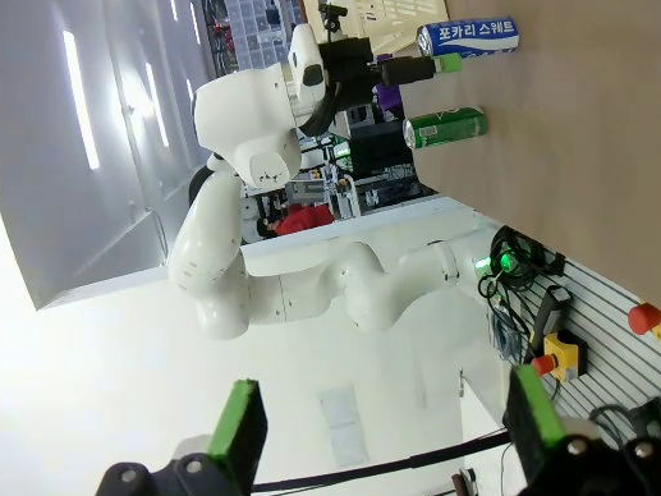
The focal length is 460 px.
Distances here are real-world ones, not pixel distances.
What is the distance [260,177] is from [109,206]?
121.09 inches

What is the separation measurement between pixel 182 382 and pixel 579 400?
72.55 inches

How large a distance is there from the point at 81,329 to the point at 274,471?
50.36 inches

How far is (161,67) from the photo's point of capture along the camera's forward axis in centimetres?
537.3

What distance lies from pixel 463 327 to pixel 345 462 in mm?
1007

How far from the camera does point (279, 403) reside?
2.223 m

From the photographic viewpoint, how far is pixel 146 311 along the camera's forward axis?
6.556ft

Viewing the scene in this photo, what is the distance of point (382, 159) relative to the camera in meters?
3.625

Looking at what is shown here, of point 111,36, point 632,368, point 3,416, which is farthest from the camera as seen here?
point 111,36

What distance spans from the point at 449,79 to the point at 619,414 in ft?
2.271

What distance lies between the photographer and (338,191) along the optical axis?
122.86 inches

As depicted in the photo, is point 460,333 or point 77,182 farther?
point 77,182

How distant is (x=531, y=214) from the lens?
0.649 m

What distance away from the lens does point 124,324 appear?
6.572ft

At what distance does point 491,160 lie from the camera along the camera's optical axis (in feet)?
2.408

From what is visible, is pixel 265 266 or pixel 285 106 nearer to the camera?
pixel 285 106

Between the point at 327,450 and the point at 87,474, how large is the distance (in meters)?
1.447

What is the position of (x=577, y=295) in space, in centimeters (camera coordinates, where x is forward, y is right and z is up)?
(76.6, 45.5, -9.1)

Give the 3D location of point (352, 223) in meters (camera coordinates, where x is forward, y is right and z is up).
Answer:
(2.214, 0.104, 0.120)

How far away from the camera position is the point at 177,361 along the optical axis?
2.090m

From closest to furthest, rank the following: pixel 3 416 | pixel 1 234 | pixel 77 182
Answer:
pixel 1 234 → pixel 3 416 → pixel 77 182

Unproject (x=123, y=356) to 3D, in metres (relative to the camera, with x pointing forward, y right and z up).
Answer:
(2.051, -1.008, -0.526)

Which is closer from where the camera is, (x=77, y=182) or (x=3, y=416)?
(x=3, y=416)
